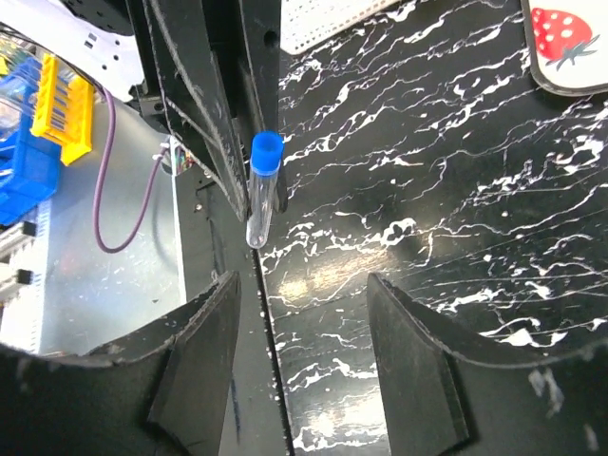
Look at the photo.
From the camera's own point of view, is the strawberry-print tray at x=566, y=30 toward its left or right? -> right
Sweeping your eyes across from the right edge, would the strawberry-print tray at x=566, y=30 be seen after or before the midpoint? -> before
